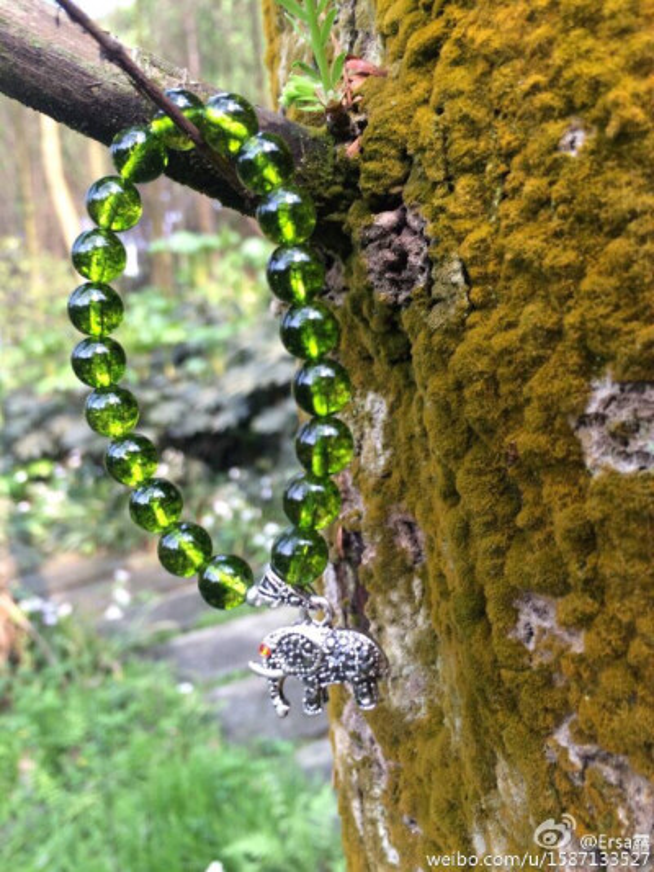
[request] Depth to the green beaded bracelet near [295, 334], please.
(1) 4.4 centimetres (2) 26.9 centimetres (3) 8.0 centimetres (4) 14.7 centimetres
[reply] (4)
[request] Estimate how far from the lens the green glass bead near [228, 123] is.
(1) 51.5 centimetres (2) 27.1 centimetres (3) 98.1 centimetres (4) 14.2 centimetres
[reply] (4)
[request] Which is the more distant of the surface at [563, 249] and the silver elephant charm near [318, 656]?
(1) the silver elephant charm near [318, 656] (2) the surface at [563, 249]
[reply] (1)
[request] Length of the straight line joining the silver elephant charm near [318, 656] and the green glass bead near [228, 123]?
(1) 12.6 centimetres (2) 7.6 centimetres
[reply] (2)
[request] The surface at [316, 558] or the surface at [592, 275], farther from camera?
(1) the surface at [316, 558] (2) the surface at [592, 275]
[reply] (1)
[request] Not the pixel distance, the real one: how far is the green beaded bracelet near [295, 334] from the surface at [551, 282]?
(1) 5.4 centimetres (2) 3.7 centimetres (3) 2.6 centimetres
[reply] (2)
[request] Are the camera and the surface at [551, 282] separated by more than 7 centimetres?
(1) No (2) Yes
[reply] (2)
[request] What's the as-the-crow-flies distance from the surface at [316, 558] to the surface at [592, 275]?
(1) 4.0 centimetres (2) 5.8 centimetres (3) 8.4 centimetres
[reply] (2)
